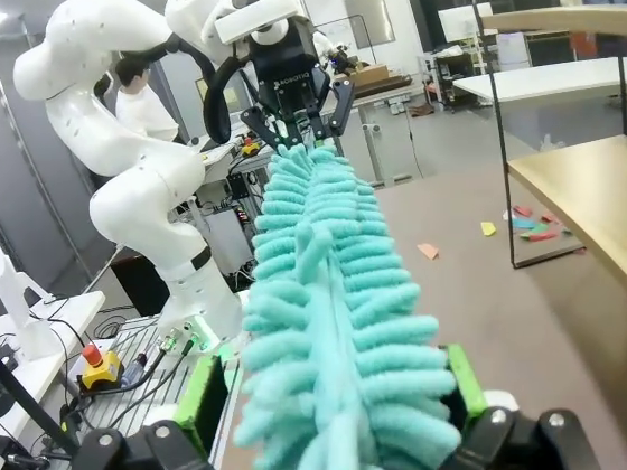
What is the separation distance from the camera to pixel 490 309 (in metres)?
0.475

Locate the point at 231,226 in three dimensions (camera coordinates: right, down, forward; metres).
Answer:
(-0.496, -0.052, 2.401)

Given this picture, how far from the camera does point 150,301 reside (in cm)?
221.7

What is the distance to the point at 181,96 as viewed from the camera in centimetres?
478.2

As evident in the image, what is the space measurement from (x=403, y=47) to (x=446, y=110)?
1.750 metres

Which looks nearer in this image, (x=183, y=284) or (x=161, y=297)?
(x=183, y=284)

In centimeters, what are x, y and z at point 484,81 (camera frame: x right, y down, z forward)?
(80.6, -73.2, 170.0)

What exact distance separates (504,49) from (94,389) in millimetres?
5620

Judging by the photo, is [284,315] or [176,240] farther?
[176,240]

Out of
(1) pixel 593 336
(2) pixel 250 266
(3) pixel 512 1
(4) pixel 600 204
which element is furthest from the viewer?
(3) pixel 512 1

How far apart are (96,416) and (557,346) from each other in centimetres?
83.0

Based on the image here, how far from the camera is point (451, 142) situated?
3804 mm

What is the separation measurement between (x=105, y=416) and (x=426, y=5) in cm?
706.0

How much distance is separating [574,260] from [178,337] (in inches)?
28.97

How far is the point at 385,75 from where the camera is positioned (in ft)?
7.432

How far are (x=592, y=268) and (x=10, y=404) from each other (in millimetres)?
1088

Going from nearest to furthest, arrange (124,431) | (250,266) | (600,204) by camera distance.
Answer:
1. (600,204)
2. (124,431)
3. (250,266)

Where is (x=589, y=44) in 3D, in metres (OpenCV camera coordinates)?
(3.570, -2.498, 3.937)

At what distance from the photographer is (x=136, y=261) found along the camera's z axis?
83.23 inches

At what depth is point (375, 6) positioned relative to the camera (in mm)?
5708

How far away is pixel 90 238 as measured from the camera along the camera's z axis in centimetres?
390.0

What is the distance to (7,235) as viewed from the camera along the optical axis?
2837mm
